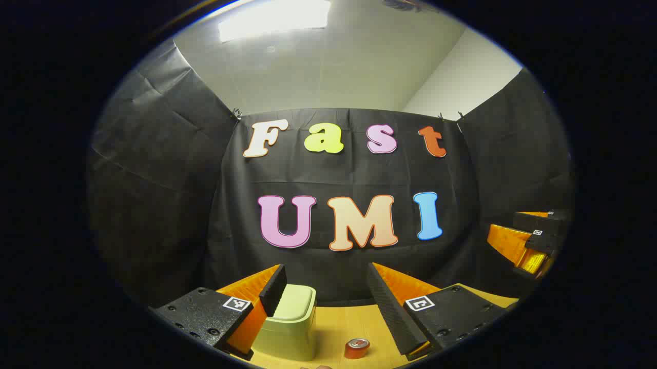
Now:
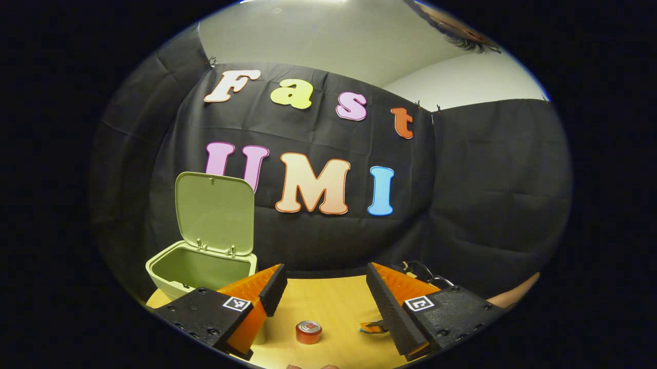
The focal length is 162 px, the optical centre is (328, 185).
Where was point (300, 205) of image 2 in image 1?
[352, 243]
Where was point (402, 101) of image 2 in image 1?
[426, 119]
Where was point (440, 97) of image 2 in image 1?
[457, 102]
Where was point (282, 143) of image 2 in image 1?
[326, 189]
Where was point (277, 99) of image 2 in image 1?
[312, 147]
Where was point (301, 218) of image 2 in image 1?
[355, 254]
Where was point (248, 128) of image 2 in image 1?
[292, 180]
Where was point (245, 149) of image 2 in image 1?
[294, 200]
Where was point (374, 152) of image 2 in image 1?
[413, 179]
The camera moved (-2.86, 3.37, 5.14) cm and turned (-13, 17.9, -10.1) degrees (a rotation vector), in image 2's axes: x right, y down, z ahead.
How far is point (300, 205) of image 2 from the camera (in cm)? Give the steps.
In image 1: (352, 243)
Lens distortion: too large to triangulate
Depth by eye ≈ 69.1 cm
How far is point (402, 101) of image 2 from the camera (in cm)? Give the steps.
In image 1: (426, 119)
Lens distortion: too large to triangulate
Depth by eye ≈ 91.7 cm
